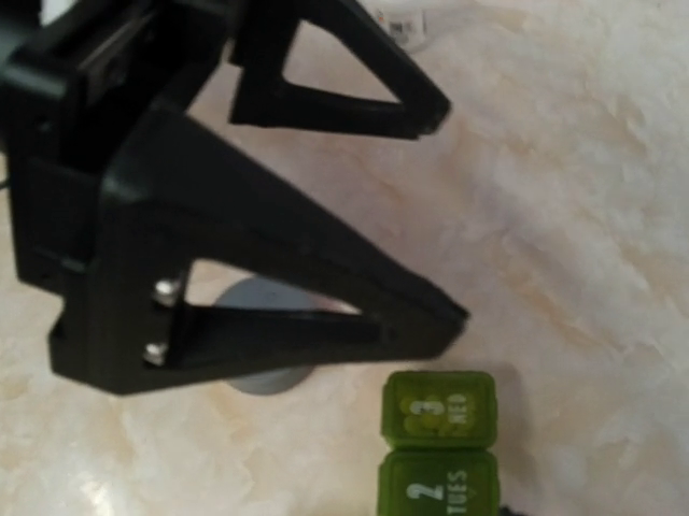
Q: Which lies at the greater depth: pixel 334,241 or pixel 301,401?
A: pixel 301,401
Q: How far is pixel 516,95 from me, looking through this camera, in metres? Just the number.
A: 0.304
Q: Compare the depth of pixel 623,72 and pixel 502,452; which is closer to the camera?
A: pixel 502,452
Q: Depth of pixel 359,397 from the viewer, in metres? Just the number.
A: 0.225
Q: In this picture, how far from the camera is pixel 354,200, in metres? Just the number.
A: 0.281
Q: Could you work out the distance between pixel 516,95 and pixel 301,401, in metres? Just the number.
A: 0.210
